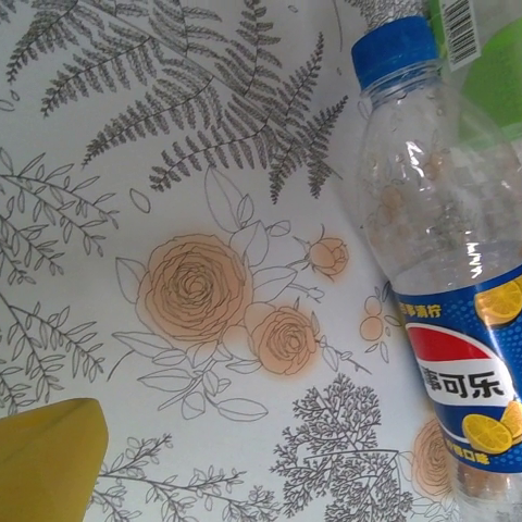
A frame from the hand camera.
<question>Compared with the right side of the image, does the left side show less or more of the blue-capped bottle located at (x=445, y=201)?</question>
<answer>Less</answer>
<question>For a grab at the centre of this view, which way should the robot correct to get the blue-capped bottle located at (x=445, y=201), right or left?</question>
<answer>Right</answer>
